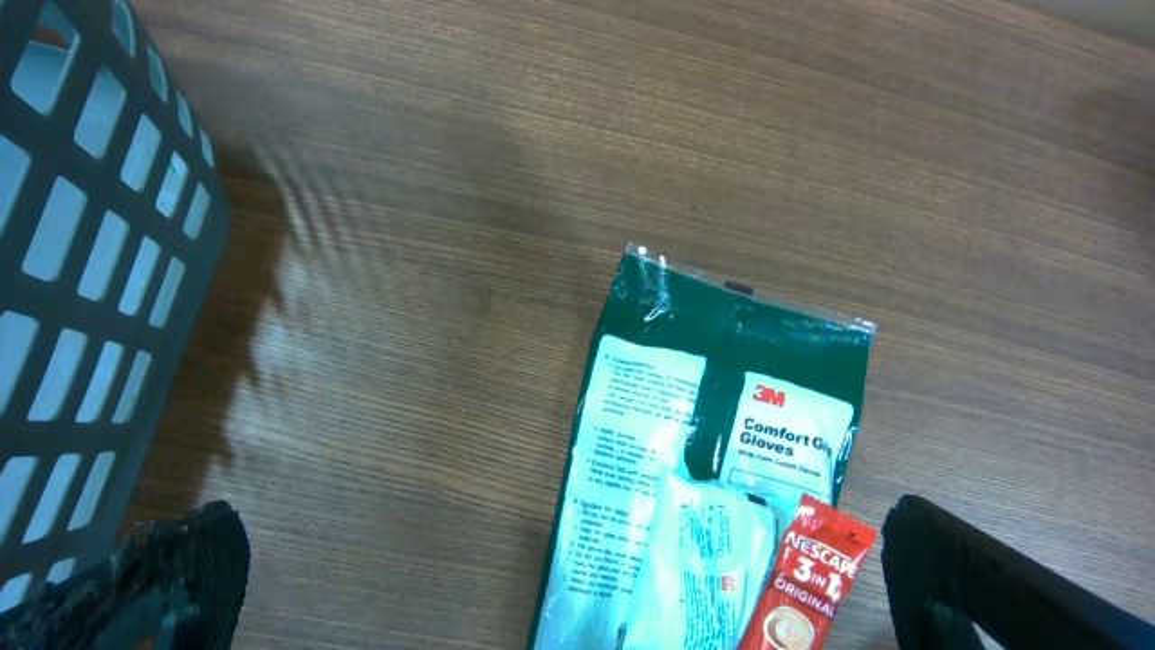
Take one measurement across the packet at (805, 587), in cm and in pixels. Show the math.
Real size: about 2.7 cm
Endpoints: (773, 572), (838, 603)
Apparent size = sqrt((838 - 773)^2 + (603 - 572)^2) = 72 px
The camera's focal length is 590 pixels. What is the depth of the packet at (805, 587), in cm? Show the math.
Depth = focal length * real size / apparent size = 590 * 2.7 / 72 = 22.1 cm
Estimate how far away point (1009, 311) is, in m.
0.332
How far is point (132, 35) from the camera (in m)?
0.175
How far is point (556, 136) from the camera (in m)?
0.316
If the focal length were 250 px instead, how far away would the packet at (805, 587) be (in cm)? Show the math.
Depth = focal length * real size / apparent size = 250 * 2.7 / 72 = 9.4 cm
